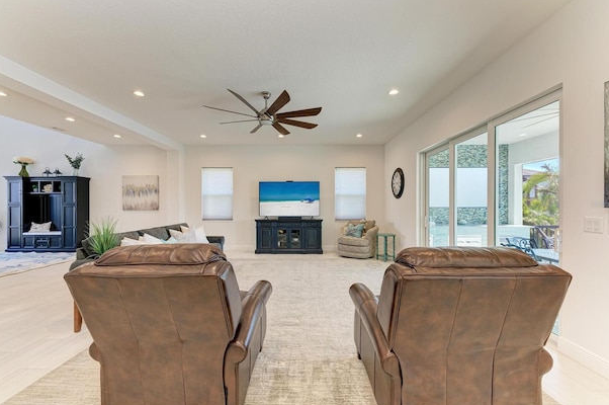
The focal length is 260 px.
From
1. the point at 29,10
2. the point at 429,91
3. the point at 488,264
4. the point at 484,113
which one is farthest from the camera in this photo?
the point at 429,91

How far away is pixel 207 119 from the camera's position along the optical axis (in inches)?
186

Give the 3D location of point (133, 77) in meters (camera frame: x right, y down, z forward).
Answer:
(-2.04, -1.49, 3.15)

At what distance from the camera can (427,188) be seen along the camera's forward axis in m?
4.70

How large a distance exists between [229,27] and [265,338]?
8.88ft

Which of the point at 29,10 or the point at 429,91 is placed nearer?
the point at 29,10

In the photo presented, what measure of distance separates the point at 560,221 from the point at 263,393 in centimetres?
261

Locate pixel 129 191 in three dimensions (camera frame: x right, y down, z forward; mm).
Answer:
(-4478, -272, 6764)

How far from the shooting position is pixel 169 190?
651cm

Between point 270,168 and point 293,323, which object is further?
point 270,168

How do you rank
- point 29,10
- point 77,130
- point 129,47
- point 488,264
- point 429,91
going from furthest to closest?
point 77,130 → point 429,91 → point 129,47 → point 29,10 → point 488,264

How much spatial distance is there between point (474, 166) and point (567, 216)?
1.51 metres

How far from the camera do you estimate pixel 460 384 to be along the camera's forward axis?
4.02 ft

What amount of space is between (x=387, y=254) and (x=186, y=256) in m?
5.40

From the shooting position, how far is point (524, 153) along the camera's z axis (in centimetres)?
264

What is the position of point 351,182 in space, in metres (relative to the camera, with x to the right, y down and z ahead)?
(1.21, -0.51, 6.81)

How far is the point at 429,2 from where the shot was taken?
77.4 inches

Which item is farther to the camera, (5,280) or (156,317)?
(5,280)

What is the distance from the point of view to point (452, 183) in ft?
12.5

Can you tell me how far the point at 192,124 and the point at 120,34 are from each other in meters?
2.67

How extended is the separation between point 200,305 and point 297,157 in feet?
19.3

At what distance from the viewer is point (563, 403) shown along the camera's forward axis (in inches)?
61.5

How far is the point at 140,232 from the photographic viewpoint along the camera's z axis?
11.5 ft
